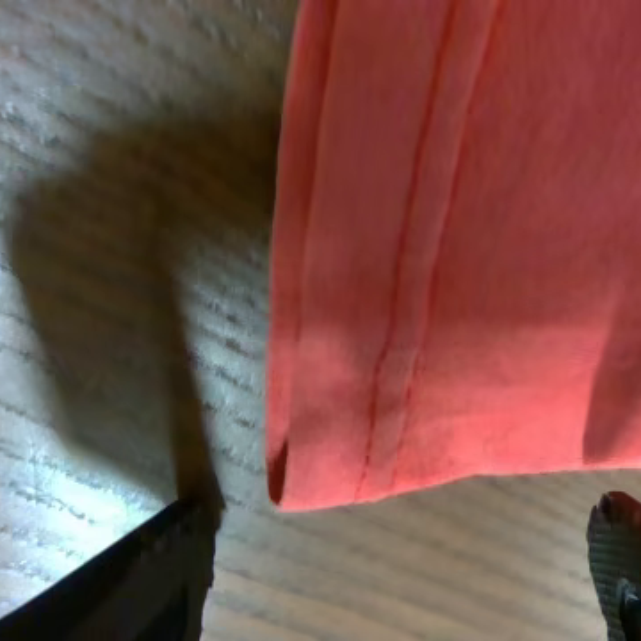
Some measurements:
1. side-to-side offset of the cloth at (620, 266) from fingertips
right: 3.6 cm
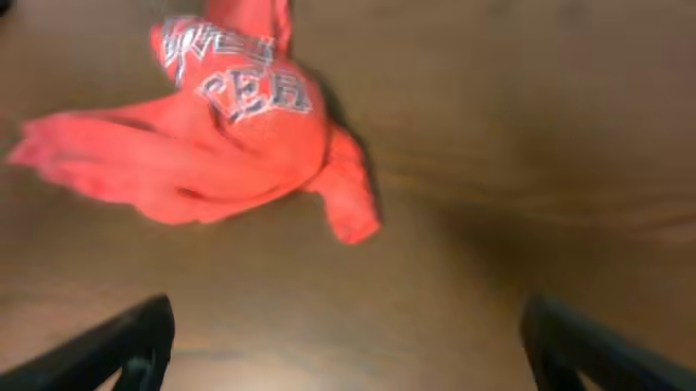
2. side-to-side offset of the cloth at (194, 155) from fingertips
left: 14.7 cm
